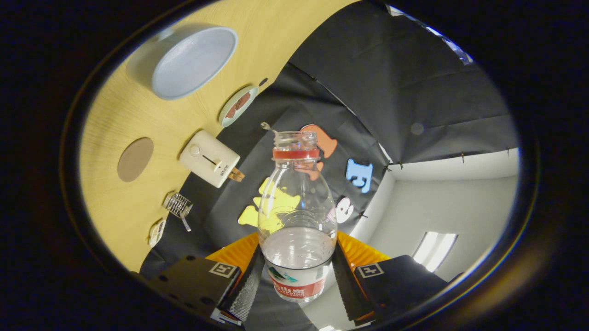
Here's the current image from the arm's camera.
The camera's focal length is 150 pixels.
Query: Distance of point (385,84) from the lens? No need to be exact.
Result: 28 in.
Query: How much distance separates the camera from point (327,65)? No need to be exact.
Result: 29 in.
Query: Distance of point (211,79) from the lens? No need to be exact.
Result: 8 in.
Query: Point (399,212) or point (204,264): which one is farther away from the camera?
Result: Point (399,212).
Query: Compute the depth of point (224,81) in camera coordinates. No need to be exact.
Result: 11 in.
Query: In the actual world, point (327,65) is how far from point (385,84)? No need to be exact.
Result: 16 in.
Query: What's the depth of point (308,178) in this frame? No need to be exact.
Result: 4 in.
